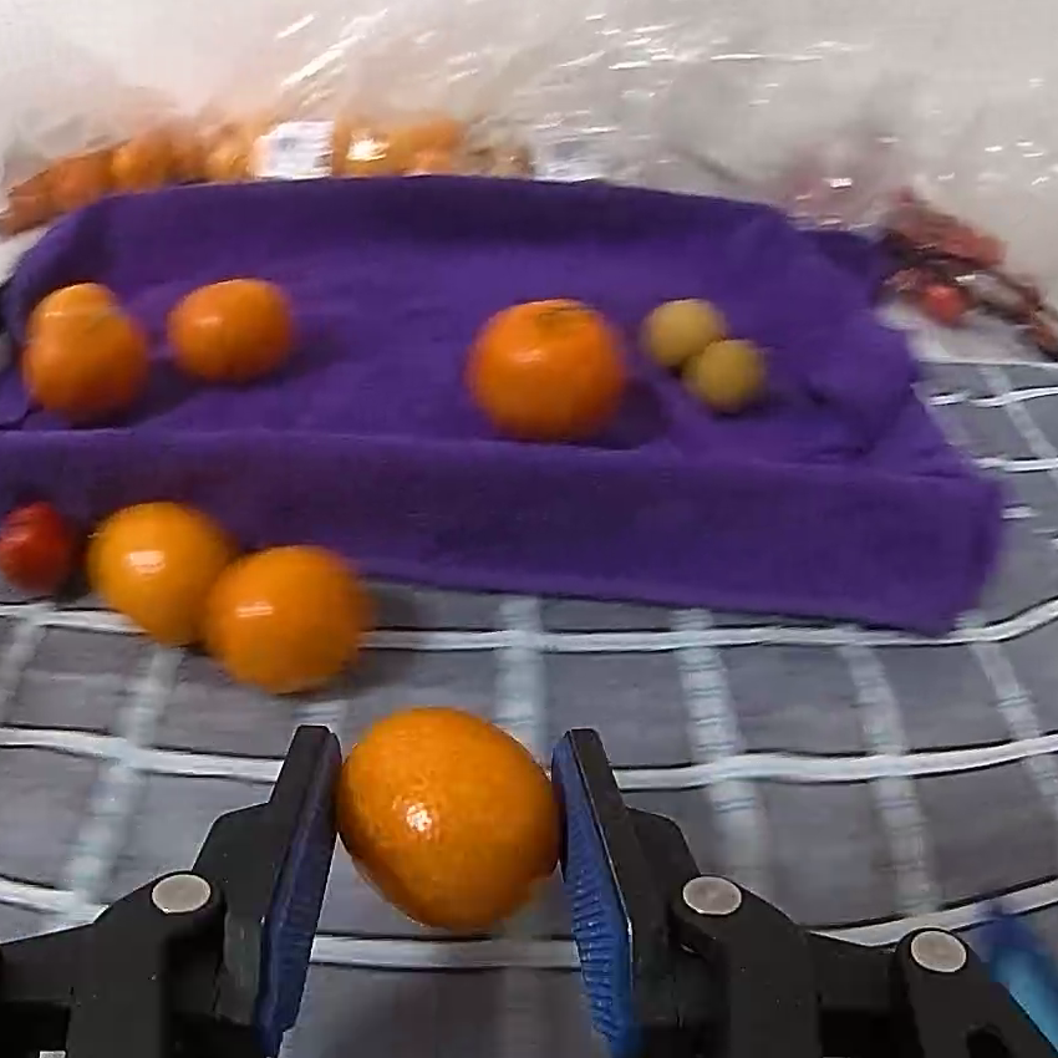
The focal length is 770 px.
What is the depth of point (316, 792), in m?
0.100
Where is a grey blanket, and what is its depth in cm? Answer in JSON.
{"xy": [869, 742], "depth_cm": 15.0}
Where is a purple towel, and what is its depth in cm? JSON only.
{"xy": [408, 443], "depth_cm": 17.1}
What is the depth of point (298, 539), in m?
0.183
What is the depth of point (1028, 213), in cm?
31.4
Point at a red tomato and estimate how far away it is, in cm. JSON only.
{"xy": [35, 545], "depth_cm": 17.8}
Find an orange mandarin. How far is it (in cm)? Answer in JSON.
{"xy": [446, 819], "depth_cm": 9.8}
